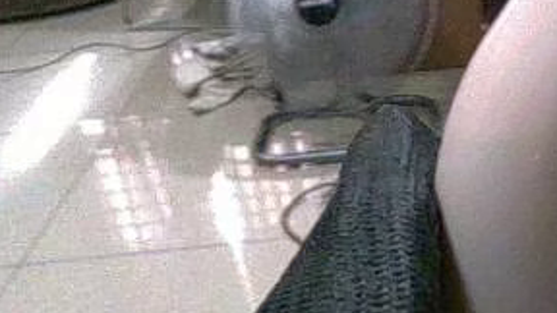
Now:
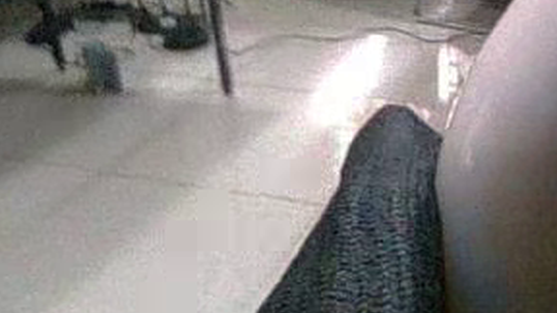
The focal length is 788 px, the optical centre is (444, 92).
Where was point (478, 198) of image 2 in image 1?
moved
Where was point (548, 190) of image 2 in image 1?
moved
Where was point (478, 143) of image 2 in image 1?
moved
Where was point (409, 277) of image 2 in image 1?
on the gripper
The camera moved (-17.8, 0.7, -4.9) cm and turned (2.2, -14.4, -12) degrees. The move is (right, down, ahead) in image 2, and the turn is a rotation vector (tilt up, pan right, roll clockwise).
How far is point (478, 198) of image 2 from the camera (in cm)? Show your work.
Same point in image 1: it moved, so can't triangulate
Estimated depth ~ 7.3 cm
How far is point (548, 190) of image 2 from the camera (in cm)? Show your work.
Same point in image 1: it moved, so can't triangulate
Estimated depth ~ 6.9 cm
